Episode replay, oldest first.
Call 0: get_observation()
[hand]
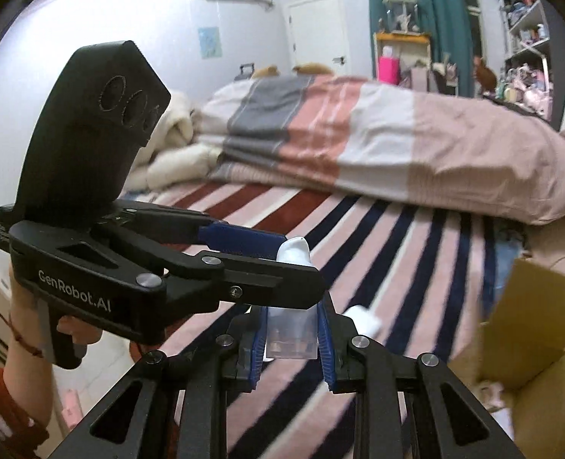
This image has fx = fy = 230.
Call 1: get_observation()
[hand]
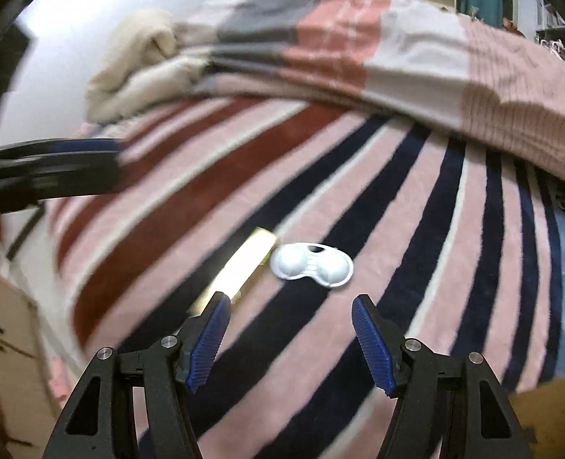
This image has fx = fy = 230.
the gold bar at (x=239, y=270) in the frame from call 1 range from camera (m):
0.170
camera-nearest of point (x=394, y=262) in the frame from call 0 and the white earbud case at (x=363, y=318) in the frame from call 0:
white earbud case at (x=363, y=318) in the frame from call 0
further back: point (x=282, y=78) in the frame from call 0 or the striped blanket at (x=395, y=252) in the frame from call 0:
point (x=282, y=78) in the frame from call 0
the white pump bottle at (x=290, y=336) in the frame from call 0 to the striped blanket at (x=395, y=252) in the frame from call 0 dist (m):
0.337
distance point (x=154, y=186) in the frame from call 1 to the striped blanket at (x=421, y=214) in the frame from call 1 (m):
0.311
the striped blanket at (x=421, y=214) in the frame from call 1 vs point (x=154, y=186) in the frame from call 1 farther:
point (x=154, y=186) in the frame from call 1
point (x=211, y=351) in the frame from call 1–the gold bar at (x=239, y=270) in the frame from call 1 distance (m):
0.089
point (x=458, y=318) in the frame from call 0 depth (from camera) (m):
0.245
